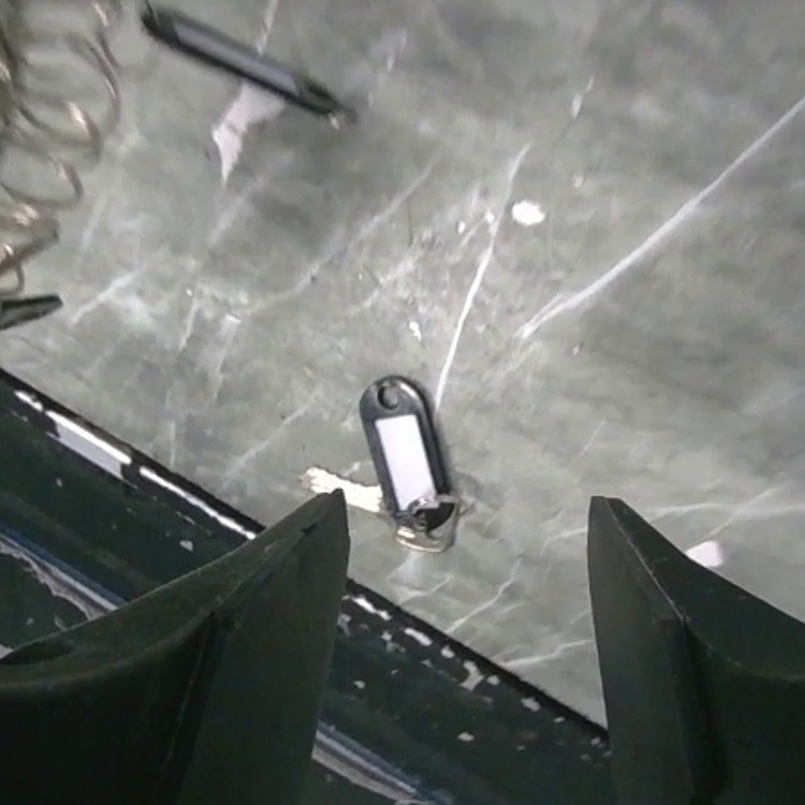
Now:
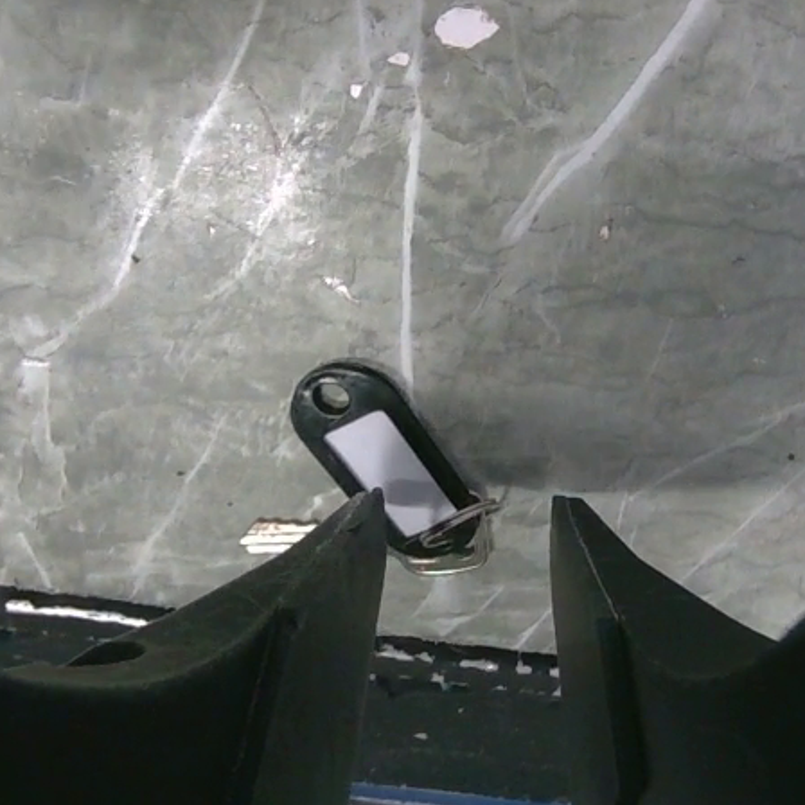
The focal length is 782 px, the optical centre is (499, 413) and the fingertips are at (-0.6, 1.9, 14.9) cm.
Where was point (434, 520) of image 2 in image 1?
[424, 504]
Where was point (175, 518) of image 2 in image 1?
[266, 446]
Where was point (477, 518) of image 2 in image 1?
[449, 513]
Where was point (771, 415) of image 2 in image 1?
[656, 509]
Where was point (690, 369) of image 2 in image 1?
[610, 457]
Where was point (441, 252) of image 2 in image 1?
[479, 330]
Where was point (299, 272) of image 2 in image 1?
[397, 315]
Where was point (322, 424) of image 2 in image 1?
[377, 413]
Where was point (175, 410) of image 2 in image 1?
[296, 374]
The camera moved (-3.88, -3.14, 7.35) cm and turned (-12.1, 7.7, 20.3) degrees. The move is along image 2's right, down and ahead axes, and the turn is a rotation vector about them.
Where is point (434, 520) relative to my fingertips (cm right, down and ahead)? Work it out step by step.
Same point in image 1: (424, 504)
Lens distortion: small
With the camera's turn undone = (424, 504) rotated by (12.1, -7.7, -20.3) degrees = (326, 381)
Parallax in y = 381 - 520 = -139 px
Pixels from centre = 381 - 413 = -32 px
Depth = (focal length * move down - pixels from centre * move ahead) / parallax = (782 * (-3.14) - (-32) * 7.35) / (-139) = (-2455.48 - (-235.2)) / (-139) = -2220.28 / (-139) = 16.0 cm
Right of the camera = (x - centre x) * depth / focal length = (434 - 499) * 16.0 / 782 = -1.3 cm
Down from the camera = (y - centre y) * depth / focal length = (520 - 413) * 16.0 / 782 = 2.2 cm
From the fingertips = (right, down, depth) - fingertips = (-1.3, 2.2, 16.0) - (-0.6, 1.9, 14.9) = (-0.7, 0.3, 1.1) cm
Between the fingers? maybe
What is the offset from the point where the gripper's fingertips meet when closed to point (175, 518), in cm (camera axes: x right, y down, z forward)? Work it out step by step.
Same point in image 1: (266, 446)
Lens distortion: small
With the camera's turn undone = (266, 446) rotated by (12.1, -7.7, -20.3) degrees = (145, 383)
Parallax in y = 383 - 518 = -135 px
Pixels from centre = 383 - 413 = -30 px
Depth = (focal length * move down - pixels from centre * move ahead) / parallax = (782 * (-3.14) - (-30) * 7.35) / (-135) = (-2455.48 - (-220.5)) / (-135) = -2234.98 / (-135) = 16.6 cm
Right of the camera = (x - centre x) * depth / focal length = (175 - 499) * 16.6 / 782 = -6.9 cm
Down from the camera = (y - centre y) * depth / focal length = (518 - 413) * 16.6 / 782 = 2.2 cm
From the fingertips = (right, down, depth) - fingertips = (-6.9, 2.2, 16.6) - (-0.6, 1.9, 14.9) = (-6.3, 0.3, 1.7) cm
Between the fingers? no
